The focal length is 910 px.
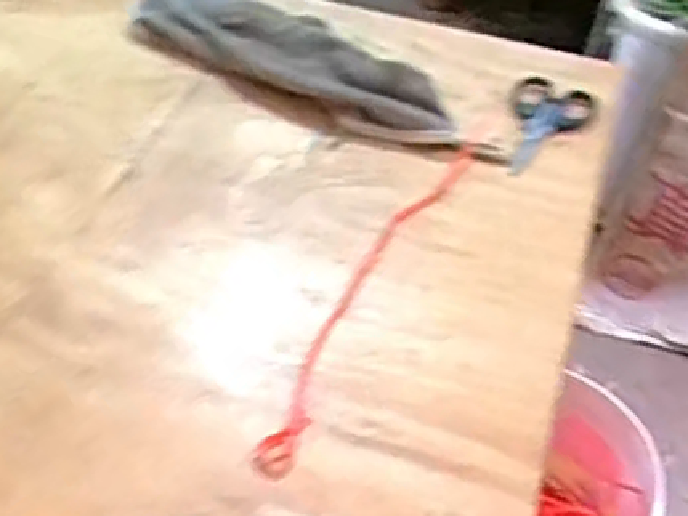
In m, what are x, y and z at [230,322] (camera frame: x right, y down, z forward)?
(-0.066, 0.038, 0.529)

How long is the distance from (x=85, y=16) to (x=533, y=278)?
0.436m

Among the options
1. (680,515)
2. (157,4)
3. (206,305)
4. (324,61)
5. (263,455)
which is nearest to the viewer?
(263,455)

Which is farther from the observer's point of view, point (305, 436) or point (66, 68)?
point (66, 68)

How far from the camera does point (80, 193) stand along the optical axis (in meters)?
0.595

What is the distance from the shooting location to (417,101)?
0.665 metres

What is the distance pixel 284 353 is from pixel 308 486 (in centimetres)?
8.8

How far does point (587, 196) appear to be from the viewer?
63.4cm

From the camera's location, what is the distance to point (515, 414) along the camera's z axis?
498 mm

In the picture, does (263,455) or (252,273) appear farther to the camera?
(252,273)

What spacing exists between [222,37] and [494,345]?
34.3cm

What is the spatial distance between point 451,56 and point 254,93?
177mm

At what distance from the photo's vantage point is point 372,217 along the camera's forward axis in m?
0.603

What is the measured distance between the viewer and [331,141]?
65.5 cm

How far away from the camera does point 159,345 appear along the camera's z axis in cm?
51.2

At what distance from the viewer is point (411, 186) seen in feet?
2.049

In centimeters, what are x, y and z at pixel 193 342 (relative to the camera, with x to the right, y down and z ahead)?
(-8.6, 4.8, 51.6)

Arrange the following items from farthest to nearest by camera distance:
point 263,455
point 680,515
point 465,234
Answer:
point 680,515, point 465,234, point 263,455

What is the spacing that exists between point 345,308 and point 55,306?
169 mm

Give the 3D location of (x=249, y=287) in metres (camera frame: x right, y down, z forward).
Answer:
(-0.057, 0.018, 0.550)

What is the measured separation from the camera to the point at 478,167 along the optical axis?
2.155 ft

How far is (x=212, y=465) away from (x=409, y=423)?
0.106 m
